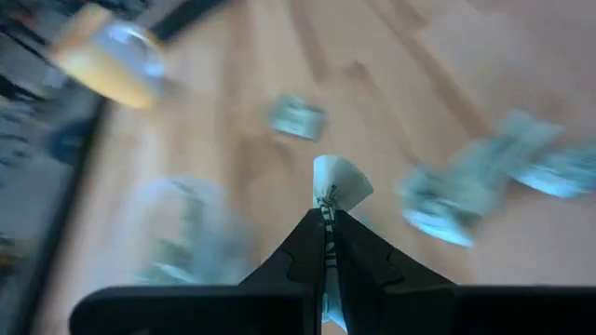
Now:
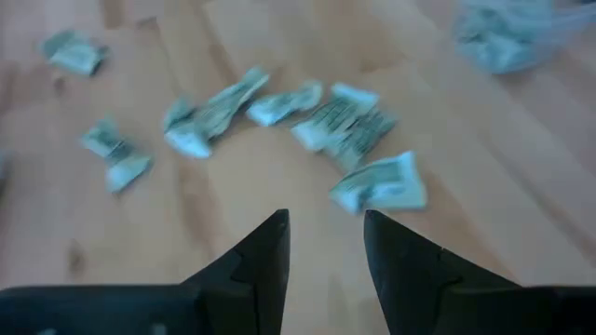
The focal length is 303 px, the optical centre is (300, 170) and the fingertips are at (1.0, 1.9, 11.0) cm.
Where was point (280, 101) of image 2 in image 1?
[576, 165]
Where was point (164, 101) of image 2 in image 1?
[394, 170]
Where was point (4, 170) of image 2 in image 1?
[255, 238]
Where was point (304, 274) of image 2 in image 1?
out of view
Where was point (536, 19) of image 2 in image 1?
out of view
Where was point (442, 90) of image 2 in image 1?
out of view
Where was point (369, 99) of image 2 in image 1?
out of view
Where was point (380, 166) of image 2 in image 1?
out of view
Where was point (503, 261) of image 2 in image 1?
out of view
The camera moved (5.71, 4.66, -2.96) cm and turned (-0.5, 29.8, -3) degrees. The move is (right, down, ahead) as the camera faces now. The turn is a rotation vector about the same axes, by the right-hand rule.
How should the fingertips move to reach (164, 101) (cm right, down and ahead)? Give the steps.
In image 1: (394, 170)
Lens distortion: small
Without the rotation = (394, 170) rotated by (0.5, -29.8, 3) degrees = (232, 168)
Disparity in x = 232 − 164 = 68 px
Pixels from centre = 232 − 300 = -68 px
Depth = (focal length × move right − pixels from centre × move ahead) / disparity = (303 × 5.71 − (-68) × (-2.96)) / 68 = (1730.13 − 201.28) / 68 = 1528.85 / 68 = 22.5 cm
Right of the camera = (x − centre x) × depth / focal length = (164 − 300) × 22.5 / 303 = -10.1 cm
Down from the camera = (y − centre y) × depth / focal length = (101 − 170) × 22.5 / 303 = -5.1 cm
Offset = (right, down, depth) − fingertips = (-10.1, -5.1, 22.5) − (1.0, 1.9, 11.0) = (-11.1, -7.0, 11.5) cm
If I closed now, would that point be between the fingertips? no
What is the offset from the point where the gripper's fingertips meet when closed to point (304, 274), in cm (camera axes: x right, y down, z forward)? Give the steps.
In image 1: out of view, so can't triangulate
Depth by eye ≈ 16.2 cm
Right of the camera = (x − centre x) × depth / focal length = (304 − 300) × 16.2 / 303 = 0.2 cm
Down from the camera = (y − centre y) × depth / focal length = (274 − 170) × 16.2 / 303 = 5.6 cm
Offset = (right, down, depth) − fingertips = (0.2, 5.6, 16.2) − (1.0, 1.9, 11.0) = (-0.8, 3.7, 5.2) cm
If I closed now, would that point be between the fingertips? no
